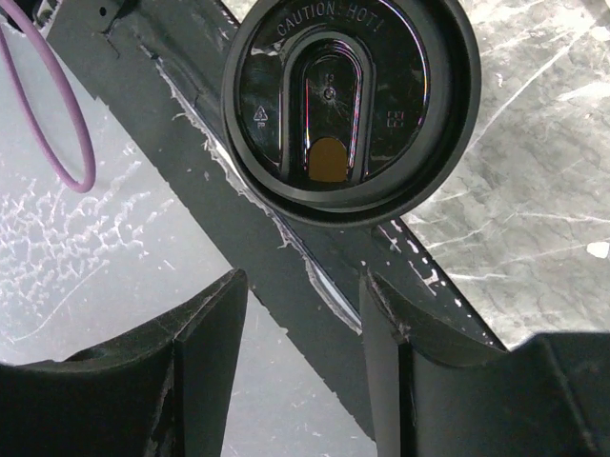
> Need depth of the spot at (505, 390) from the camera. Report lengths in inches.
About 1.6 in.
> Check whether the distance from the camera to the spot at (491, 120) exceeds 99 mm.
Yes.
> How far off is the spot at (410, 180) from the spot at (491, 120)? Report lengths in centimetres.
About 12.0 cm.
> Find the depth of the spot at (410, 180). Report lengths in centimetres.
About 12.8 cm.
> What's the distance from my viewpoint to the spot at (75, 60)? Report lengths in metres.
About 0.321 m.
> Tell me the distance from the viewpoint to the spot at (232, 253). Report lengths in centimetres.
About 30.2 cm.
